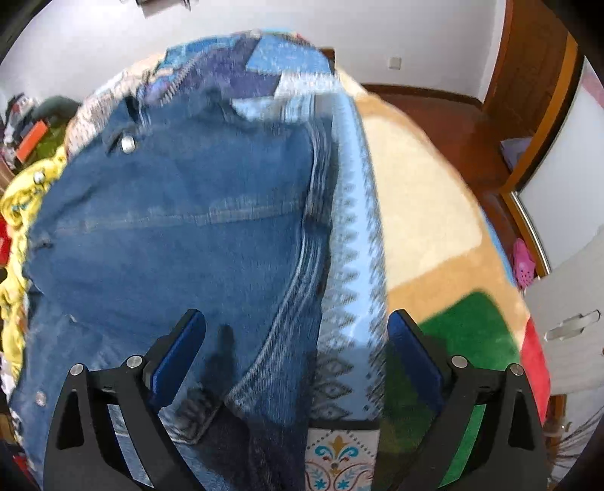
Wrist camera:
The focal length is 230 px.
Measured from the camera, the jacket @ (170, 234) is 0.173 m away.
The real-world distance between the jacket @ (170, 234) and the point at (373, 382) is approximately 0.182 m.
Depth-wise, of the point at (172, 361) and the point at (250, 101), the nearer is the point at (172, 361).
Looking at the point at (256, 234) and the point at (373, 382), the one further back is the point at (256, 234).
